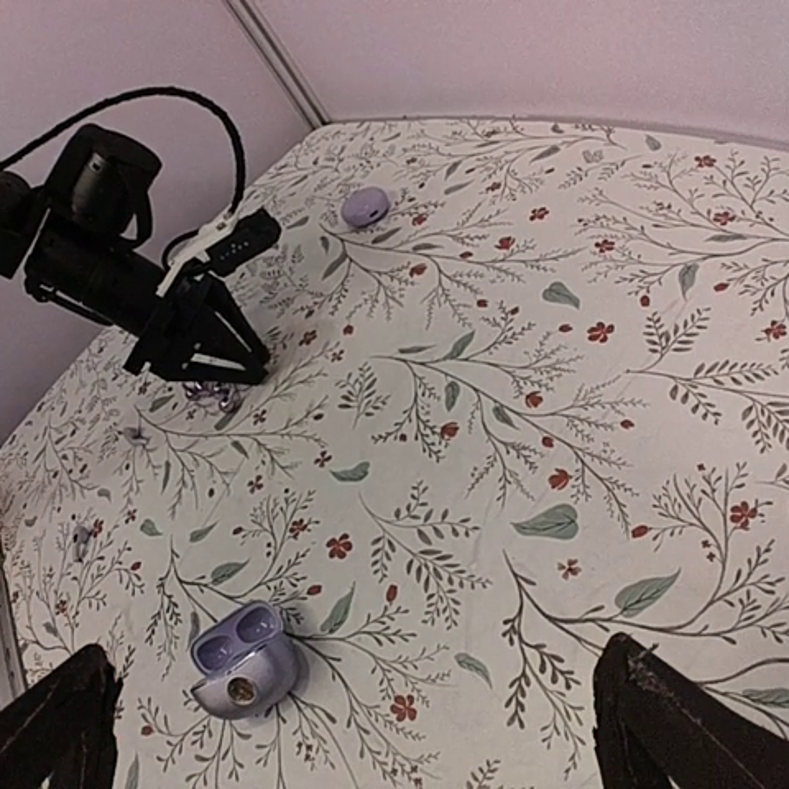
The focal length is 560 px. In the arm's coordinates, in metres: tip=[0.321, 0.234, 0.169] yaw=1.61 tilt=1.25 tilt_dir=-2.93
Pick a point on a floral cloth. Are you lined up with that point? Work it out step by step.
Floral cloth: pixel (559, 415)
Spot straight below the gripper: (535, 747)
Offset right in the picture ≈ 0.047 m
Offset up in the picture ≈ 0.167 m
Picture right, in the arm's axes = (cos(yaw), sin(yaw)) = (cos(1.61), sin(1.61)) = (-0.039, 0.999)
Picture up, in the arm's axes = (-sin(yaw), cos(yaw)) = (-0.999, -0.039)
Move = offset right · picture right + offset up · picture up = 0.047 · (-0.039, 0.999) + 0.167 · (-0.999, -0.039) = (-0.169, 0.040) m
New position = tip + move = (0.321, 0.234) + (-0.169, 0.040) = (0.152, 0.274) m
Distance to move = √((-0.169)² + 0.040²) = 0.174 m
Lined up (within 0.02 m)? 0.174 ≥ 0.02, so no
